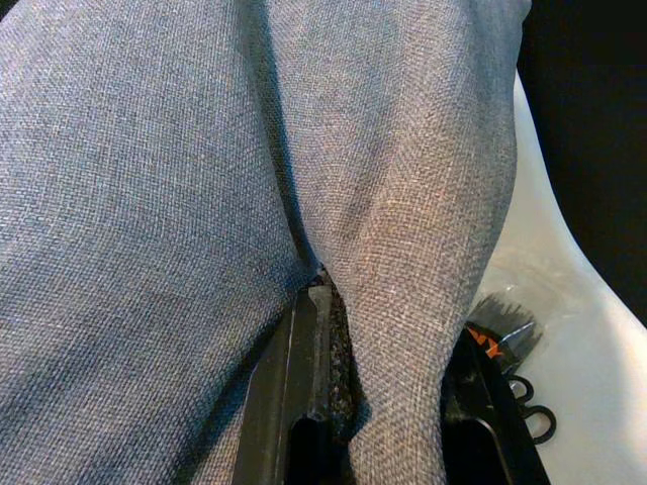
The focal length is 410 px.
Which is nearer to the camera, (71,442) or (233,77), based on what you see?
(71,442)

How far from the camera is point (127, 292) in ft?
0.25

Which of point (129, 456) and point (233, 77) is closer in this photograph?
point (129, 456)

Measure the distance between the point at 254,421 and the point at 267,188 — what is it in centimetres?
5.3

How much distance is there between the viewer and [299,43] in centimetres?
10.9

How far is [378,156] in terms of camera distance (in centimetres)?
8.6

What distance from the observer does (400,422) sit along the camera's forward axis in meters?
0.06

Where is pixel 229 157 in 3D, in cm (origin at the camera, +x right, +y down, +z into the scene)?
(-2.2, -1.9, 9.4)

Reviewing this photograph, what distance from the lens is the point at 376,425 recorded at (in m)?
0.06

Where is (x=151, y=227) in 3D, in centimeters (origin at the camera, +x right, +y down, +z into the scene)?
(-3.4, -0.2, 8.1)

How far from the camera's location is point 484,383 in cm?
6.4

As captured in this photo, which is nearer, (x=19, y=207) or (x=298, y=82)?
(x=19, y=207)

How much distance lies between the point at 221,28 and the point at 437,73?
5.7cm

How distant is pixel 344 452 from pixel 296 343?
20 millimetres

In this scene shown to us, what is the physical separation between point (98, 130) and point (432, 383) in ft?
0.26

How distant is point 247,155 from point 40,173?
0.04 metres

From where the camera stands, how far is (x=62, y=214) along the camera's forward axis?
7.7 centimetres

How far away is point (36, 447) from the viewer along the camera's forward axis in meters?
0.07

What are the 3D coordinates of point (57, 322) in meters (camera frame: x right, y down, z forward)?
(-0.046, 0.015, 0.070)

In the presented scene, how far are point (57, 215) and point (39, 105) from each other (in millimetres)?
27

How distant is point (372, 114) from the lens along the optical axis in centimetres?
9.2
